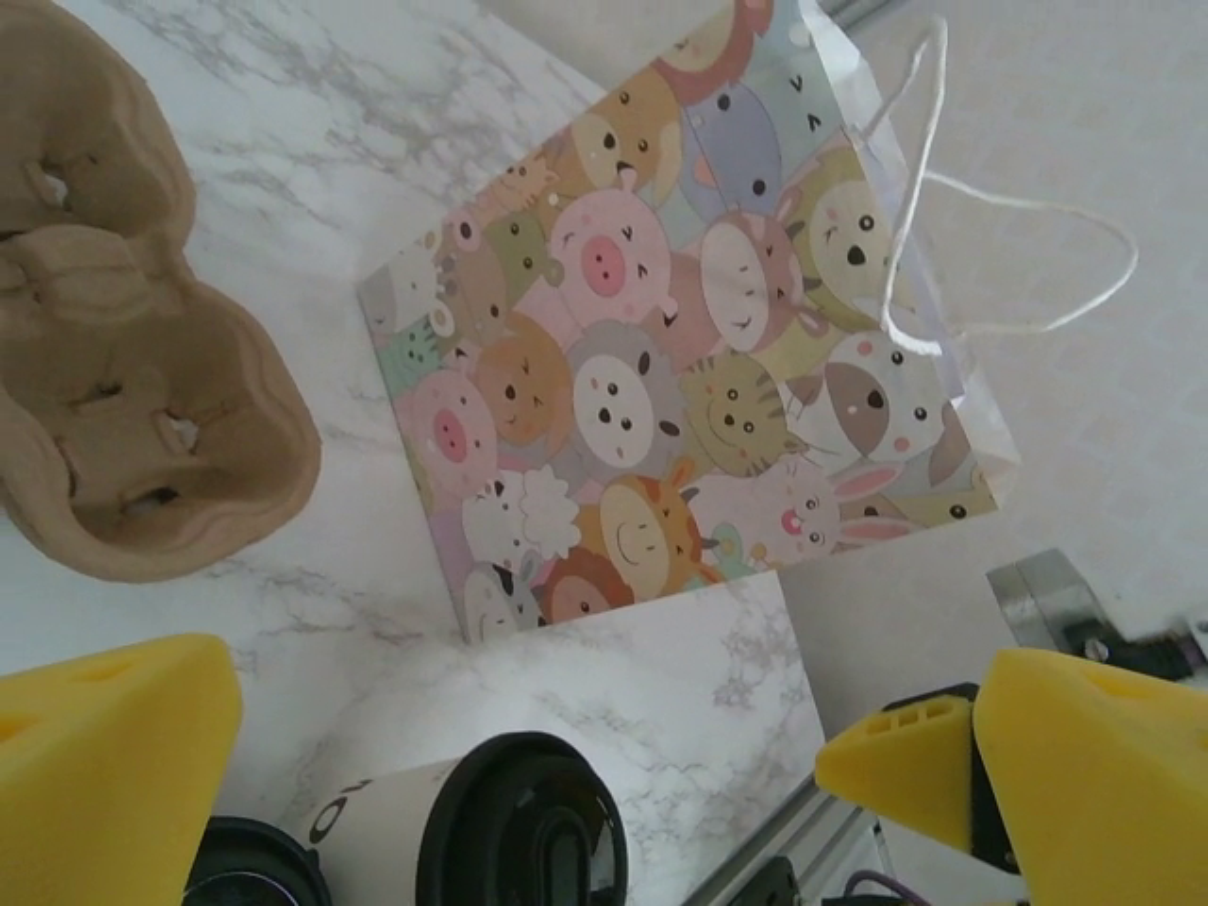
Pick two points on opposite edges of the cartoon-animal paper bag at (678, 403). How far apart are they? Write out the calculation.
True size ~ 20.6 cm
Opposite edges: (587, 113), (732, 575)
Size in pixels = sqrt((732 - 587)**2 + (575 - 113)**2) = 484 px
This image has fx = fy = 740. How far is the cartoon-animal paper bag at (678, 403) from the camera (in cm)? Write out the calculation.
Depth = focal length * true size / size in pixels = 740 * 20.6 / 484 = 31.5 cm
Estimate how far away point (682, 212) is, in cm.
29.9
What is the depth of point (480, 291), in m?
0.36
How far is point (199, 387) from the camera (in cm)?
29.5
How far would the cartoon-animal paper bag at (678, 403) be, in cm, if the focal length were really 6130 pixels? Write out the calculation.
Depth = focal length * true size / size in pixels = 6130 * 20.6 / 484 = 260.9 cm
